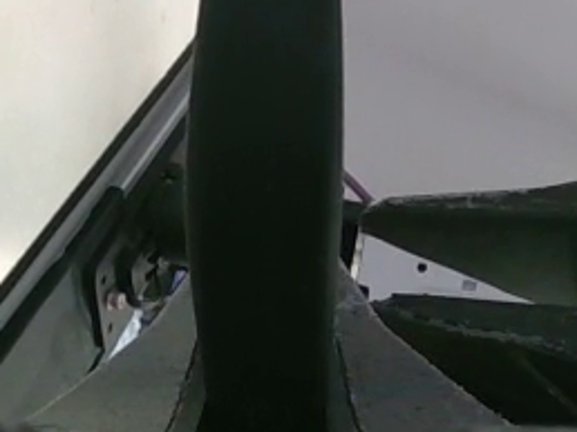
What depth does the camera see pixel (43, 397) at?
47.7cm
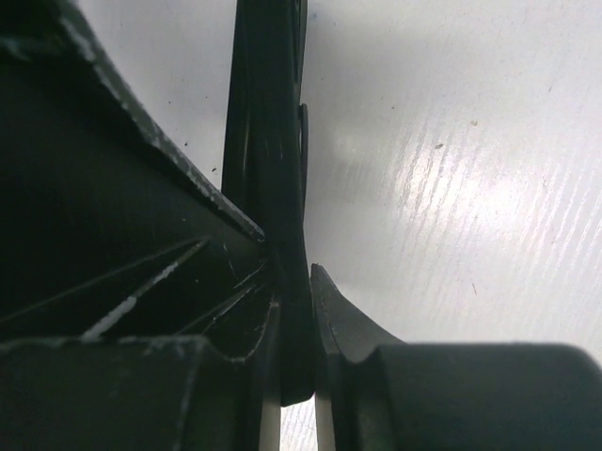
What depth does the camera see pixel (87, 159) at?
6.1cm
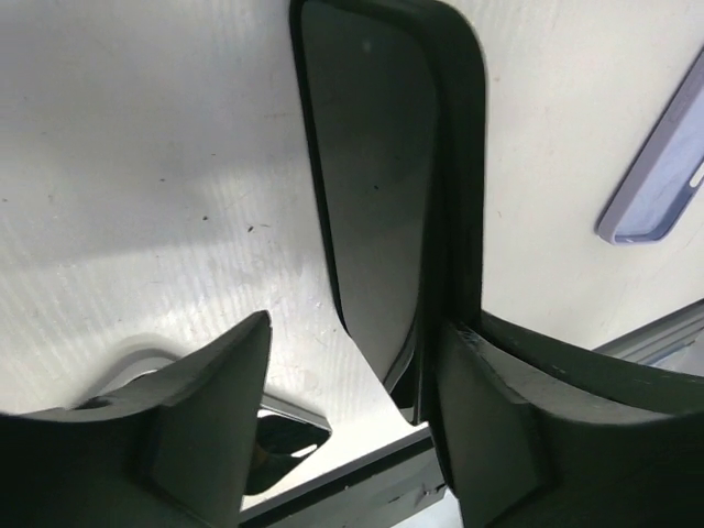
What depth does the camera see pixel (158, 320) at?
16.6cm
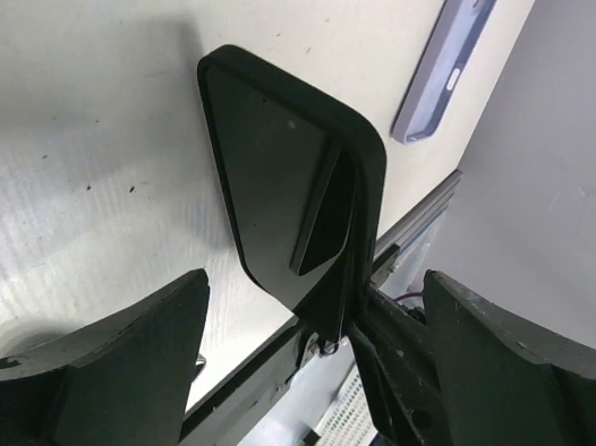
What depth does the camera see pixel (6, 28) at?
10.8cm
